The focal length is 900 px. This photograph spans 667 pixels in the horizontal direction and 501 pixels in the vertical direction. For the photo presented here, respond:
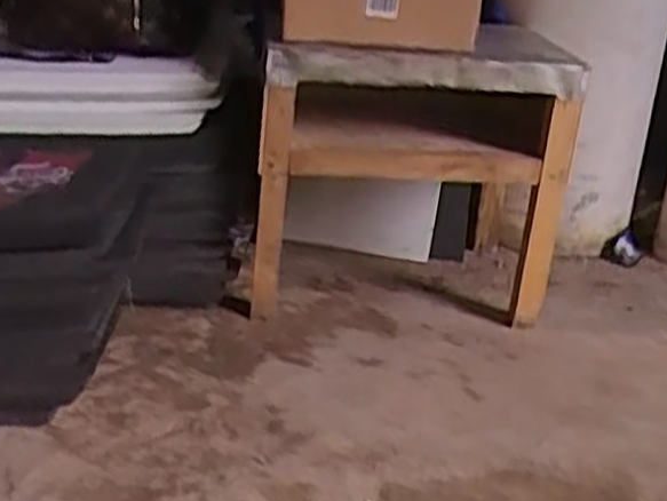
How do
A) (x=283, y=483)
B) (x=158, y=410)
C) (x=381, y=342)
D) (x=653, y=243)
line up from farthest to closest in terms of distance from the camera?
(x=653, y=243)
(x=381, y=342)
(x=158, y=410)
(x=283, y=483)

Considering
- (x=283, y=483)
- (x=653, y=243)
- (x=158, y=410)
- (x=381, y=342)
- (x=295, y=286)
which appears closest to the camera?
(x=283, y=483)

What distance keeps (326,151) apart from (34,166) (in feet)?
1.285

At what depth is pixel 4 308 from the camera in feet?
3.308

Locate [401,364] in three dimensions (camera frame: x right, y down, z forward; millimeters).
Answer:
(88, 149, 1175)

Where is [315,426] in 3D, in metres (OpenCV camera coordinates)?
(-0.021, 0.201, 1.024)

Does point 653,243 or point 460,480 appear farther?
point 653,243

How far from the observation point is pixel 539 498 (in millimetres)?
924

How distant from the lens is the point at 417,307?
1339 millimetres

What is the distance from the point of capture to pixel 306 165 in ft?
4.309

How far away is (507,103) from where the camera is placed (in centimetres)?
120.8

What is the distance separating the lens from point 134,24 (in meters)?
1.327

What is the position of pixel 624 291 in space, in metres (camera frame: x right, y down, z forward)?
(0.466, 0.065, 1.444)

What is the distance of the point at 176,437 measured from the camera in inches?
38.93

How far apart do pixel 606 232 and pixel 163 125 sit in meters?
0.798

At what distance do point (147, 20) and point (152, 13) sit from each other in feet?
0.043

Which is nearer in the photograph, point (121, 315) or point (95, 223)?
point (95, 223)

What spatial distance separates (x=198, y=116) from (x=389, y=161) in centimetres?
27.0

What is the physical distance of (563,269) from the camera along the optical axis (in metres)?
1.511

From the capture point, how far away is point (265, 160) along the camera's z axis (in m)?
1.215

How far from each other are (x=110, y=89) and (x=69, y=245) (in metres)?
0.382

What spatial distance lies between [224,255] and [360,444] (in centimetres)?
41.7

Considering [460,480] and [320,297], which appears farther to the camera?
[320,297]
